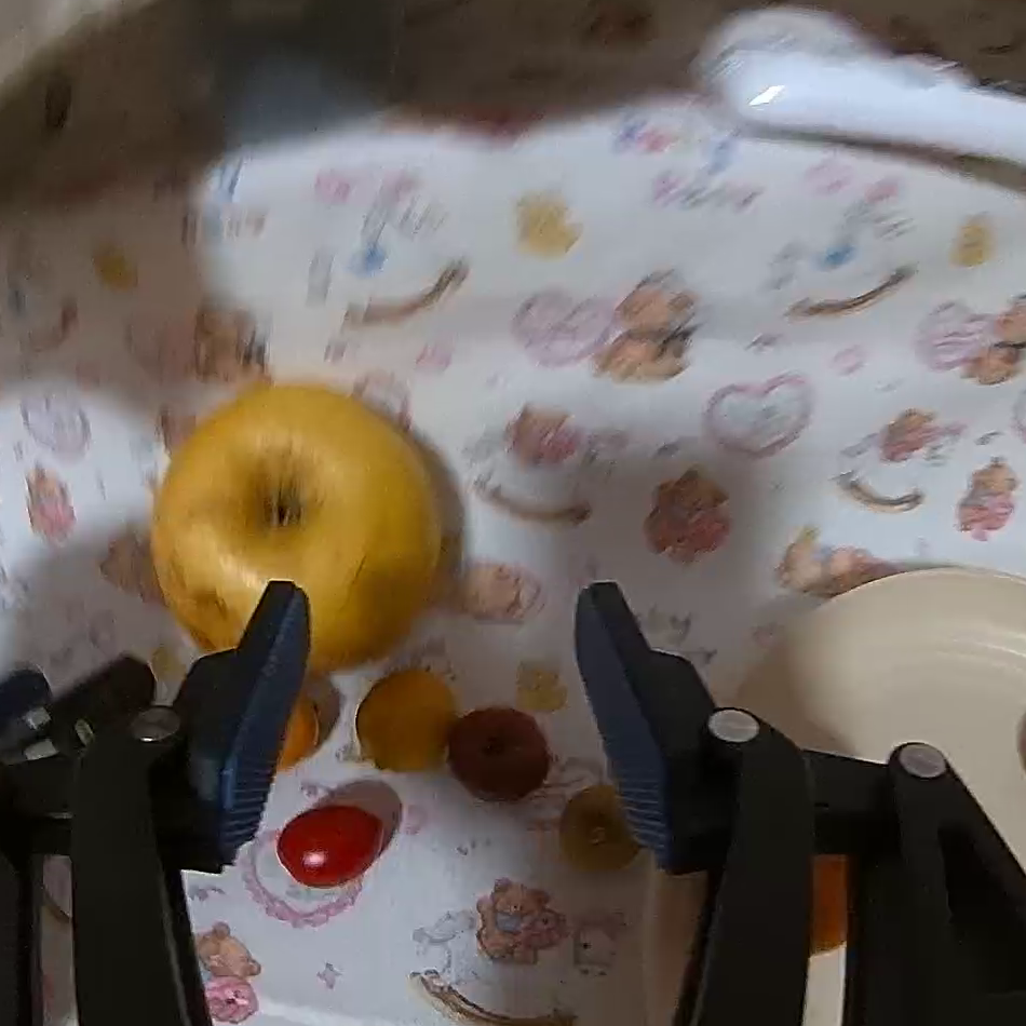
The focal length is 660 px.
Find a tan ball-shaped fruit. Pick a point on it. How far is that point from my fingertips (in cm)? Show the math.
Where the fingertips would meet: pixel (445, 607), depth ≈ 12.9 cm
Tan ball-shaped fruit: pixel (293, 483), depth ≈ 17.4 cm
Forward = object depth - fingertip depth = 17.4 - 12.9 = 4.5 cm
Right of the fingertips ≈ -4.0 cm
Down from the fingertips ≈ -2.1 cm
Distance = √(forward² + right² + down²) = √(4.5² + (-4.0)² + (-2.1)²) = 6.4 cm
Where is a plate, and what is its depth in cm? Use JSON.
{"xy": [954, 659], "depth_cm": 15.4}
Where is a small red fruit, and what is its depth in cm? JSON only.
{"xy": [329, 845], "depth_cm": 14.5}
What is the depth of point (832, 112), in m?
0.13
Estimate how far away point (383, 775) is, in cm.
17.6
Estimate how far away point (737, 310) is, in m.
0.18
